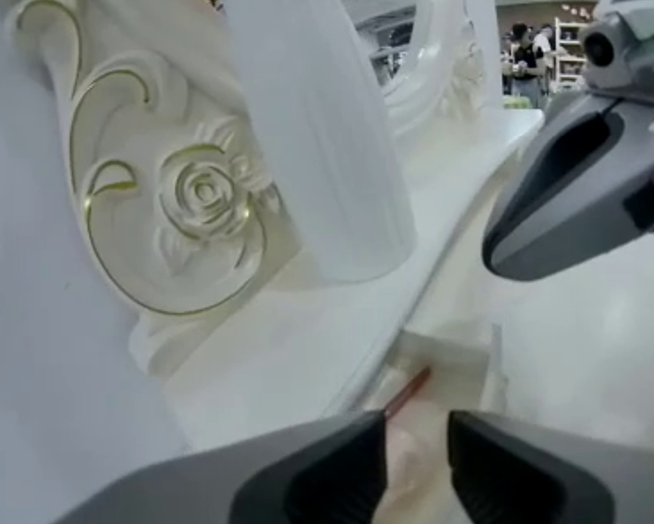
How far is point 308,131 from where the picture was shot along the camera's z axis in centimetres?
15.0

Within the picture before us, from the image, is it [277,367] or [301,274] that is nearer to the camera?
[277,367]

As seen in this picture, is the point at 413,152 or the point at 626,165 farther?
the point at 413,152

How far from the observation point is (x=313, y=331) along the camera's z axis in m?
0.191

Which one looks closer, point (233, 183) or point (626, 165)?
point (626, 165)

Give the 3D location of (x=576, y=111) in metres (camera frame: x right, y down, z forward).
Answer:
(0.123, -0.084, 0.091)

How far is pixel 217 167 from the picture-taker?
190 mm

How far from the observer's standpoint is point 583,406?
5.16 inches

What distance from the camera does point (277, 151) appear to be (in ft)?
0.537

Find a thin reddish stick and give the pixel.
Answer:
(406, 390)

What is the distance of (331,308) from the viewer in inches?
7.90

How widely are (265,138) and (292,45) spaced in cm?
5.5

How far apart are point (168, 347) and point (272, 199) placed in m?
0.147

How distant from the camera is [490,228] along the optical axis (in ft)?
0.367

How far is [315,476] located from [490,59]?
2.654 ft

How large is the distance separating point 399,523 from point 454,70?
1.916 feet

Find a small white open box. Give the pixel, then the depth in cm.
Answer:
[460,354], 16.2 cm

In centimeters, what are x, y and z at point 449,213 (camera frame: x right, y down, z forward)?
(11.3, -4.7, 23.3)

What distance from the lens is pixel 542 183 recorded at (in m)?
0.103
